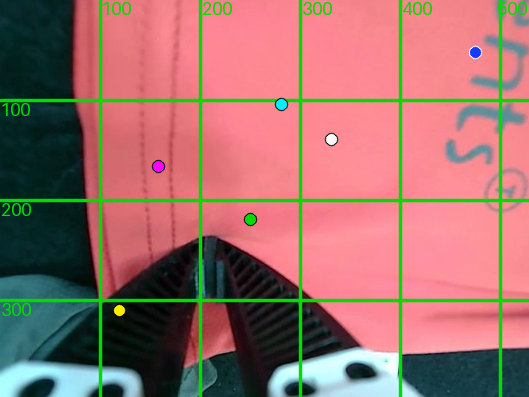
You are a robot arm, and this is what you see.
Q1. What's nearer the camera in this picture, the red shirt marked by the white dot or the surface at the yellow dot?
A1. The surface at the yellow dot.

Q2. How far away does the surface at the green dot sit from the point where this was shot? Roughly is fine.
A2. 5 in.

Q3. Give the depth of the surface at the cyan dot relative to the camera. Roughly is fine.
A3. 4 in.

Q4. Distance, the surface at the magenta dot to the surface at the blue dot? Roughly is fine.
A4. 4 in.

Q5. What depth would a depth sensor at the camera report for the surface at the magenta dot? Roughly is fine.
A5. 4 in.

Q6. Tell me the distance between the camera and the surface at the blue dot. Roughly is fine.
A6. 5 in.

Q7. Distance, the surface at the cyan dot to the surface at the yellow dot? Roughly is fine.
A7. 3 in.

